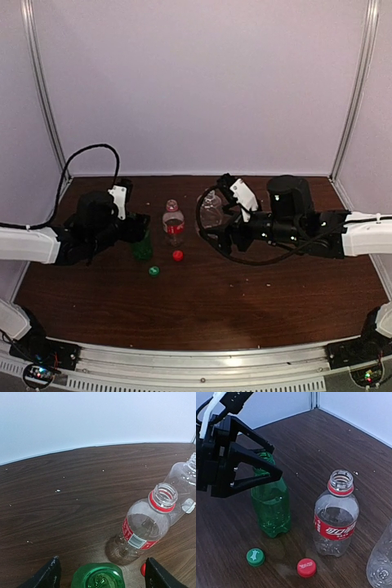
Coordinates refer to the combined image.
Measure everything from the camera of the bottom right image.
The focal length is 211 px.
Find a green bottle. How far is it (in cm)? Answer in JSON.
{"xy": [271, 503], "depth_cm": 30.2}
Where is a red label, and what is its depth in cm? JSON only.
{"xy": [334, 531], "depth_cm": 27.2}
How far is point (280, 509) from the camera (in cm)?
32.0
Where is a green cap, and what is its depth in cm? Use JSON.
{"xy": [255, 557], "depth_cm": 33.0}
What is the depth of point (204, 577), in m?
0.317
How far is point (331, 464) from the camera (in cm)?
51.2
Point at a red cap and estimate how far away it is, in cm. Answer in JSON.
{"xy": [306, 567], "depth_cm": 31.5}
